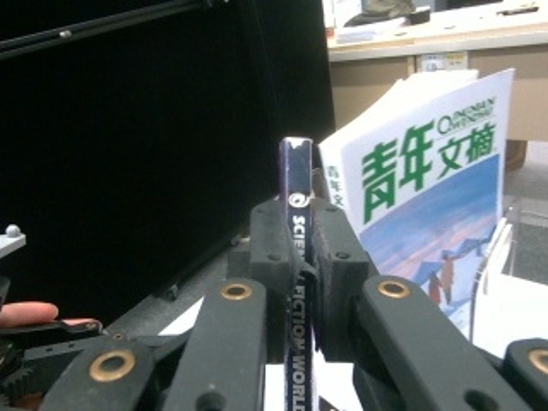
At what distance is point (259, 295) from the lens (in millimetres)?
70

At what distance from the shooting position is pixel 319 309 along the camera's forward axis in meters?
0.08

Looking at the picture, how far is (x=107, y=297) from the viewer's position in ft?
4.08

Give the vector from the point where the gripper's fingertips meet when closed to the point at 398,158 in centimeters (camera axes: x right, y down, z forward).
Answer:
(9.1, -4.3, 18.0)

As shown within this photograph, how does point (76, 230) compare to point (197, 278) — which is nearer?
point (76, 230)

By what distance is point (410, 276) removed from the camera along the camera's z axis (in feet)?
1.10

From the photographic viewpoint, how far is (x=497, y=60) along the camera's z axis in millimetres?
1339

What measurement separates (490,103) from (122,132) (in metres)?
1.08

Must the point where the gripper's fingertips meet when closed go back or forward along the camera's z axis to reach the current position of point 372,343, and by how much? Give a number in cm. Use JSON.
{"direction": "back", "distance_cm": 4.1}

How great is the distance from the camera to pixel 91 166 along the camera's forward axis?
1.11 meters

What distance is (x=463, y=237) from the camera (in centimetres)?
36.6

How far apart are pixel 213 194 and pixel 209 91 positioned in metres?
0.40

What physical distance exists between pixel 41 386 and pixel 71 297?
1133 millimetres

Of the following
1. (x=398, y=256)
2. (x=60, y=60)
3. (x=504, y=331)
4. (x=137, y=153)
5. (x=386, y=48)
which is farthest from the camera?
(x=386, y=48)

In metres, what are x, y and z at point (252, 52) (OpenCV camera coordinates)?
(-0.084, -0.595, 1.440)

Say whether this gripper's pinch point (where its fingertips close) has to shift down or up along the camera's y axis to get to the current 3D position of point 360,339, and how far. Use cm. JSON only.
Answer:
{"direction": "down", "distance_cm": 2.0}

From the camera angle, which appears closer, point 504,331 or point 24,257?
point 504,331

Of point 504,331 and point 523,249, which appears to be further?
point 523,249

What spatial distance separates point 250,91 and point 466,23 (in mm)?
887

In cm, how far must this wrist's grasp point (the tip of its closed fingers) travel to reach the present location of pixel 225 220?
149.7

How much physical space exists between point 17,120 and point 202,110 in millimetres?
609

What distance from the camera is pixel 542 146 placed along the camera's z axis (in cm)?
200.0

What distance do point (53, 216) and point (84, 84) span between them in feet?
1.28

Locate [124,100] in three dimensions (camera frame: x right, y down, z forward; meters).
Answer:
(-0.468, -0.329, 1.141)

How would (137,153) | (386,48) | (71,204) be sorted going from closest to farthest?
(71,204)
(137,153)
(386,48)

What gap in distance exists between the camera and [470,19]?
4.932ft

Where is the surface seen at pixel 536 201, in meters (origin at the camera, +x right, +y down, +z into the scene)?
(1.122, -0.019, 1.628)
